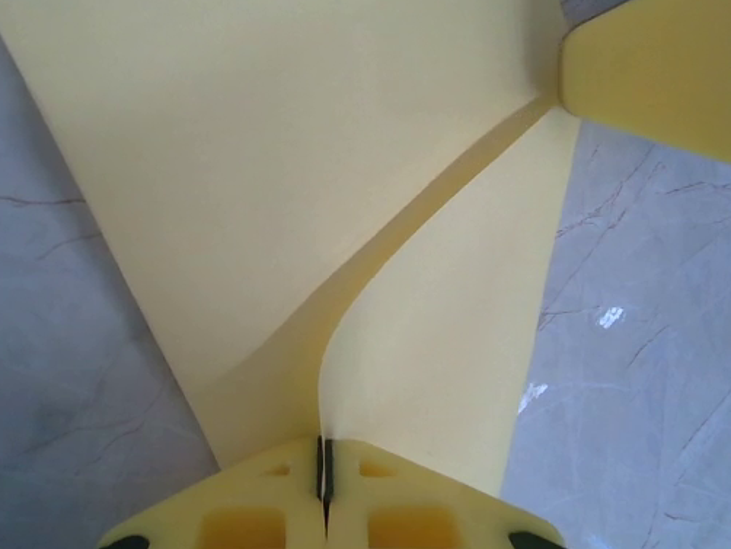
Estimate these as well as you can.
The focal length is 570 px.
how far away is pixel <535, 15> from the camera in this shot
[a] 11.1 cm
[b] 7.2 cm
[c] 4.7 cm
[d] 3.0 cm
a
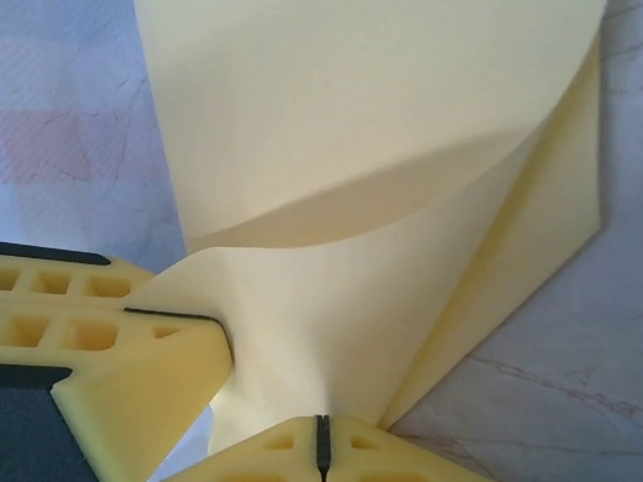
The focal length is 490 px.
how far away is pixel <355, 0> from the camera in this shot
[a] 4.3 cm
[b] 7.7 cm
b
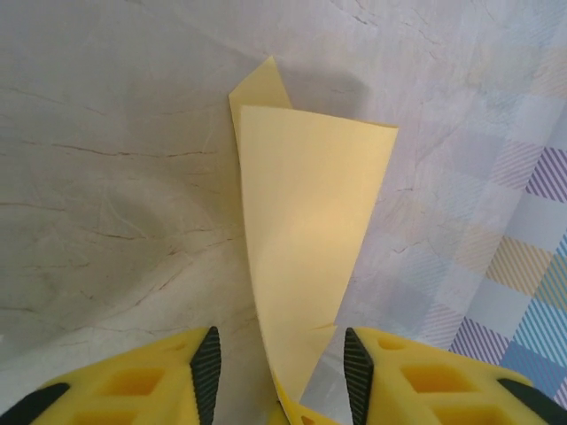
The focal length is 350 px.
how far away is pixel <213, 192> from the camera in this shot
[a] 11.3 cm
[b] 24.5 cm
a
